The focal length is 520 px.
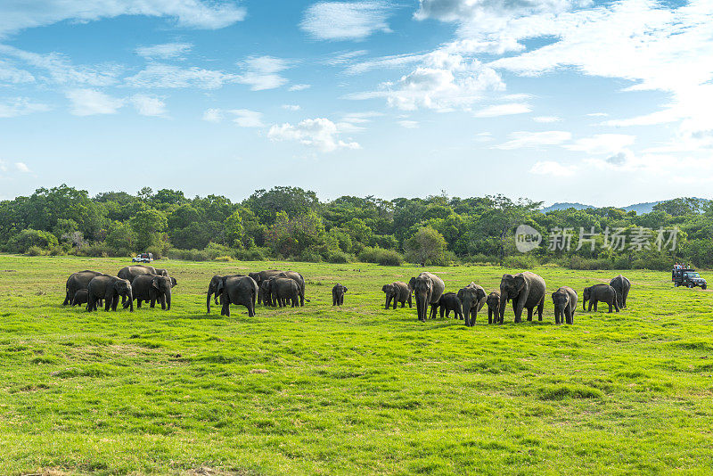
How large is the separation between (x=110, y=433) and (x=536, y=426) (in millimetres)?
8619

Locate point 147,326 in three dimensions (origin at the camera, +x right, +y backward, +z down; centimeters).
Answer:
(-899, -2231, 381)

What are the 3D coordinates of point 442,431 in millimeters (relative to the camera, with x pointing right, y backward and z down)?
(1733, -10453, 3906)

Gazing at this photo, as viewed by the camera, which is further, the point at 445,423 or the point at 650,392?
the point at 650,392

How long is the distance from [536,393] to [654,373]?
424 centimetres

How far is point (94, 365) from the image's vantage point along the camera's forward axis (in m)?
14.8

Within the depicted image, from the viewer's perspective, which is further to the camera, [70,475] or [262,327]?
[262,327]

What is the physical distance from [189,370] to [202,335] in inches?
201

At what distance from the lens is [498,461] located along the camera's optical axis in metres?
9.08

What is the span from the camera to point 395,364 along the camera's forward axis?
16328 mm

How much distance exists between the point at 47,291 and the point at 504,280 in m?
29.5

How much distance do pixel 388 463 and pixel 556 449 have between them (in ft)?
10.6

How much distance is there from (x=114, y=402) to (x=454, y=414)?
772 centimetres

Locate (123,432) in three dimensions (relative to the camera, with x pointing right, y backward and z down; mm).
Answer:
(-4552, -10133, 3803)

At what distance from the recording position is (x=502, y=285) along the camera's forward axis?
82.6 ft

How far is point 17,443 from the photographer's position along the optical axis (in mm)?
9031

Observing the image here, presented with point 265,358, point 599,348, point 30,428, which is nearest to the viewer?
point 30,428

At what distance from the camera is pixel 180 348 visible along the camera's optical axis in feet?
58.1

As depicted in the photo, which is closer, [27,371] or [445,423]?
[445,423]

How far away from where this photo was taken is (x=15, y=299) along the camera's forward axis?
29594 mm

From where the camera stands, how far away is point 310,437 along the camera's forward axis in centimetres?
1023

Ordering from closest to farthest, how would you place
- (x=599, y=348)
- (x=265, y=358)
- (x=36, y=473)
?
(x=36, y=473) → (x=265, y=358) → (x=599, y=348)

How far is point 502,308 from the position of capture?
2531 centimetres
